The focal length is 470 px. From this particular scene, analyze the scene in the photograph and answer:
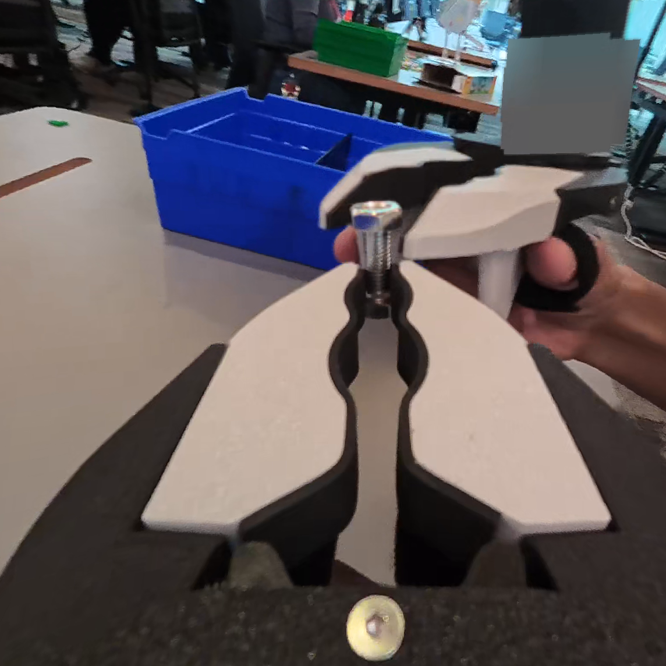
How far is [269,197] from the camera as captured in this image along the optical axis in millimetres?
408

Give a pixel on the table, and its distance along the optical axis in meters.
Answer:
(6, 287), 0.368 meters

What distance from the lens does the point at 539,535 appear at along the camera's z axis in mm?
61

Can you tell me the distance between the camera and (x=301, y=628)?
2.05 inches

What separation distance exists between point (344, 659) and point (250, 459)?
0.032 metres

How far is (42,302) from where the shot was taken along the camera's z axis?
36.0 centimetres

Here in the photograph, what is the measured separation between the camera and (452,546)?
7.2 centimetres

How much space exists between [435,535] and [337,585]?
6.80 inches

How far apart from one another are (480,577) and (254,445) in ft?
0.125

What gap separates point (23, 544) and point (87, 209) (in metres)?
0.480

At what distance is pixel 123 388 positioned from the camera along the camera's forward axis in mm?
305

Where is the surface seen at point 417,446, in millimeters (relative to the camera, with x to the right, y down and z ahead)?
(14, 17, 74)

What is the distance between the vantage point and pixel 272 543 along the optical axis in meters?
0.069

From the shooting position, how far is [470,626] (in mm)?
50

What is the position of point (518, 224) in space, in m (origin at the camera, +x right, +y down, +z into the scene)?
(0.055, -0.032, 0.131)
